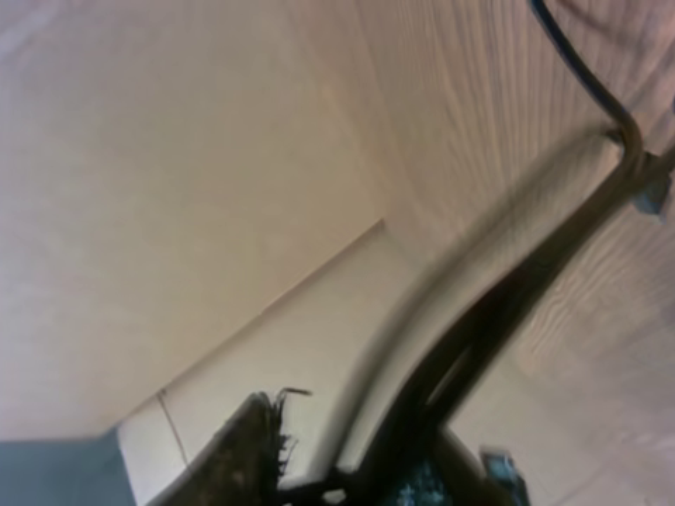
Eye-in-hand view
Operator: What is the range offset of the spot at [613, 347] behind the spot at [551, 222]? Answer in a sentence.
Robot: Subtracting the depth of the spot at [551, 222] from that of the spot at [613, 347] gives 6.5 cm.
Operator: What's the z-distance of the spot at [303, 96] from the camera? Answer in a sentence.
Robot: The spot at [303, 96] sits 58.9 cm from the camera.
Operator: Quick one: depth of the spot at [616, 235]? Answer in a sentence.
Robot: The photo places the spot at [616, 235] at a depth of 25.9 cm.
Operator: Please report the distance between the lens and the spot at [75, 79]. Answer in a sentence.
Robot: The distance between the lens and the spot at [75, 79] is 41.8 cm.
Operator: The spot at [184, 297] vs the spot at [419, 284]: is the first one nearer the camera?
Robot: Yes.
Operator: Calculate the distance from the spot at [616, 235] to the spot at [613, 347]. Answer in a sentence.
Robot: The straight-line distance between the spot at [616, 235] and the spot at [613, 347] is 17.0 cm.
